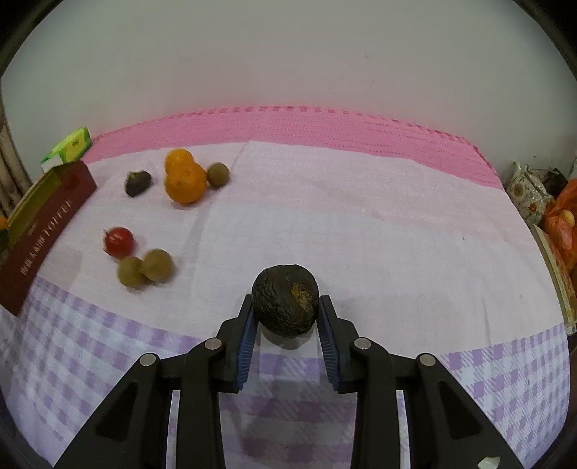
Question: What's the camera depth reading for the brown-green fruit at (217, 174), in centimetres? Answer in JSON.
Answer: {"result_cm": 19.8}

Question: Going by depth from the camera, is the small dark fruit at (138, 183) the nearer one relative to point (210, 95)? Answer in JSON.
Answer: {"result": true}

Question: What's the z-distance of point (246, 102) from the camera, in centimetres? Answer in JSON.
Answer: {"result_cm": 36.2}

Question: Work out how far point (439, 305) is from the camera's viewpoint. (in centimetres) Answer in JSON.
Answer: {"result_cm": 13.2}

